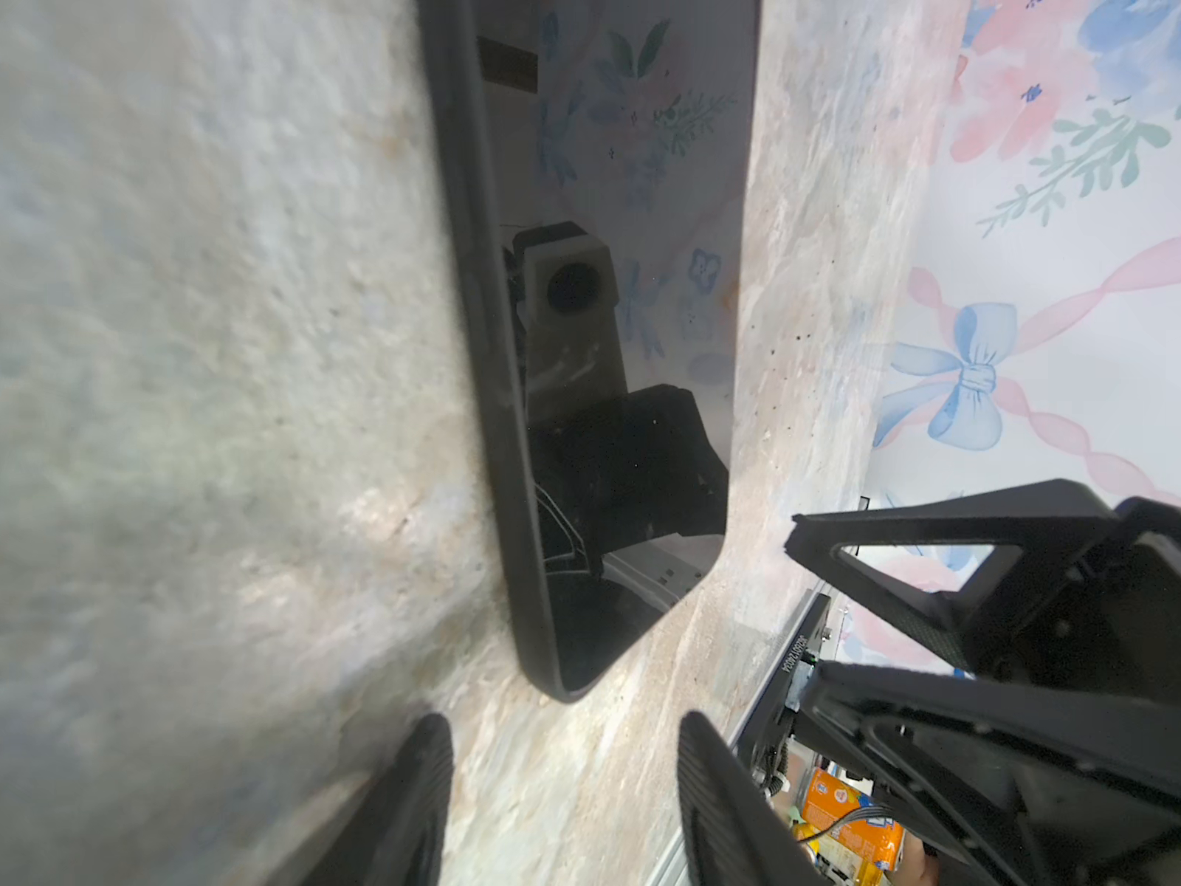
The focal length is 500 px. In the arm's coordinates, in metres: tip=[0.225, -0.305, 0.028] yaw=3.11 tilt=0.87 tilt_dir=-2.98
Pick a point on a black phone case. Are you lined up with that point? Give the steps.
Black phone case: pixel (480, 345)
Spot straight below the gripper: (488, 688)
Gap right in the image: about -0.001 m
Gap up in the image: about 0.068 m
Image right, in the arm's axes = (cos(yaw), sin(yaw)) = (cos(3.11), sin(3.11)) = (-1.000, 0.032)
Image up, in the arm's axes = (-sin(yaw), cos(yaw)) = (-0.032, -1.000)
Move = gap right * image right + gap up * image up = -0.001 * (-1.000, 0.032) + 0.068 * (-0.032, -1.000) = (-0.001, -0.068) m
Target = tip + move = (0.225, -0.305) + (-0.001, -0.068) = (0.224, -0.373) m
Distance to move = sqrt((-0.001)^2 + (-0.068)^2) = 0.068 m
Lined up (within 0.02 m)? 0.068 >= 0.02, so no
